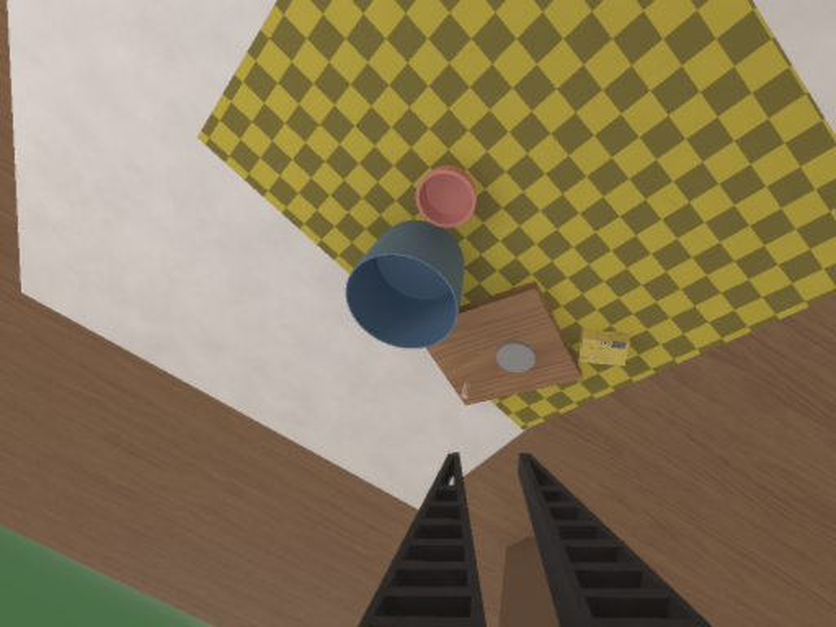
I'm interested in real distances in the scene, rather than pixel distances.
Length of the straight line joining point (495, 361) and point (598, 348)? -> 0.122 metres
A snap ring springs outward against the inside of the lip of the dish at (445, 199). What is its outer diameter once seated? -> 0.053 metres
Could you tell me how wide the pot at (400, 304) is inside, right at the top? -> 0.115 metres
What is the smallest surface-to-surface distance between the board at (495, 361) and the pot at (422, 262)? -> 0.020 metres
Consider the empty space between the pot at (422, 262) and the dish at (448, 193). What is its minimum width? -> 0.009 metres
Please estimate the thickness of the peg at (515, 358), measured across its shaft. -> 0.046 metres
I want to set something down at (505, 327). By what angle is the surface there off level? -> 0°
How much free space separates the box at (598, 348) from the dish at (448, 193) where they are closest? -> 0.193 metres
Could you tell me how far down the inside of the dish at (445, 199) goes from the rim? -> 0.019 metres
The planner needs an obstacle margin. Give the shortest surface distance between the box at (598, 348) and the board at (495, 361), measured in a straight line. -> 0.007 metres
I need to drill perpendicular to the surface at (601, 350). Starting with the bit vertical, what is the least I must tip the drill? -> 1°
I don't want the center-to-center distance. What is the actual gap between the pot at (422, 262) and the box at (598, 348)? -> 0.148 metres
